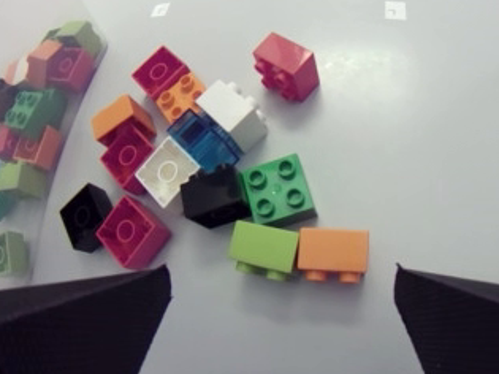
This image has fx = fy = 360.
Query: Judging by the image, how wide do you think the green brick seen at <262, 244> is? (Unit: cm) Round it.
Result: It's about 2 centimetres across.
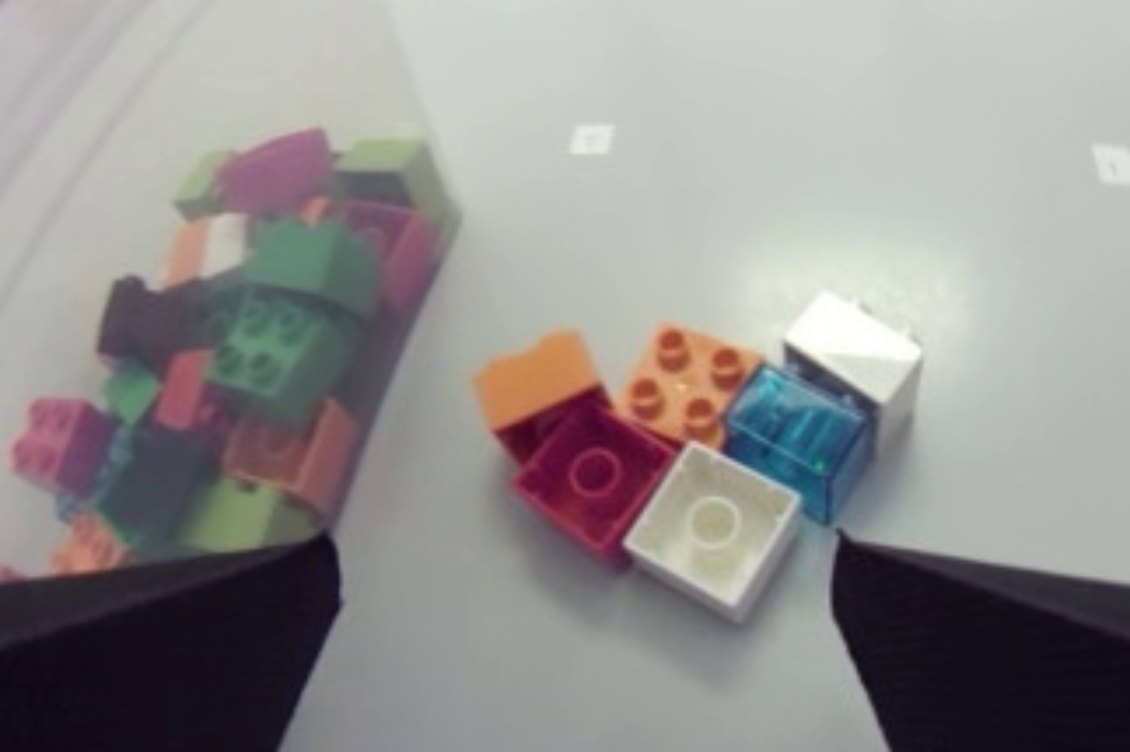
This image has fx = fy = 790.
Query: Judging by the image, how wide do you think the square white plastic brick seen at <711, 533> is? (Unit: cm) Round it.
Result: It's about 3 centimetres across.
